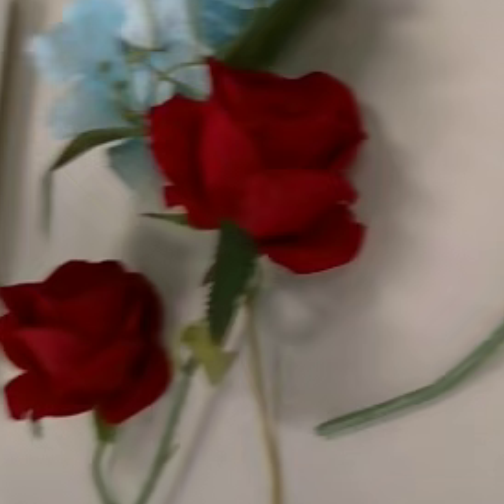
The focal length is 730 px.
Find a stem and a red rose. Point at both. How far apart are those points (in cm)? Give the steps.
Stem: at (469, 363), depth: about 26.6 cm
Red rose: at (280, 162), depth: about 26.1 cm
Difference in the image plane: about 10.0 cm
Depth difference = 26.6 - 26.1 = 0.5 cm
Straight-line distance = sqrt(difference in the image plane^2 + depth difference^2) = sqrt(10.0^2 + 0.5^2) = 10.0 cm
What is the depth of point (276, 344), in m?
0.335
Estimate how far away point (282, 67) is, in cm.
33.4
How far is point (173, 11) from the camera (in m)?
0.286
